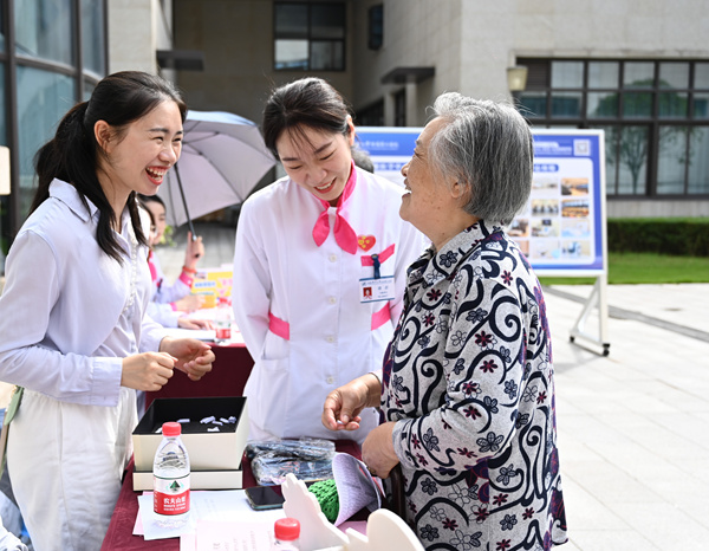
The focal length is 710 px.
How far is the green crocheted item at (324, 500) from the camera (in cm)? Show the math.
Edge pixels: (310, 485), (335, 522)
Real size ≈ 9.5 cm
Size in pixels = √((335 - 310)² + (522 - 485)²) = 45 px
Depth = focal length × real size / size in pixels = 710 × 9.5 / 45 = 149.9 cm
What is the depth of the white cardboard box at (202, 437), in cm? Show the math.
Edge pixels: (132, 435), (248, 433)
Real size ≈ 27.0 cm
Size in pixels = √((248 - 132)² + (435 - 433)²) = 116 px
Depth = focal length × real size / size in pixels = 710 × 27.0 / 116 = 165.3 cm
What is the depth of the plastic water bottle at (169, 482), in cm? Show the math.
Edge pixels: (172, 421), (172, 527)
Real size ≈ 21.8 cm
Size in pixels = 527 - 421 = 106 px
Depth = focal length × real size / size in pixels = 710 × 21.8 / 106 = 146.0 cm
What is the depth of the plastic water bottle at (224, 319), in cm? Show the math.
Edge pixels: (224, 297), (222, 341)
Real size ≈ 23.1 cm
Size in pixels = √((224 - 222)² + (341 - 297)²) = 44 px
Depth = focal length × real size / size in pixels = 710 × 23.1 / 44 = 372.8 cm
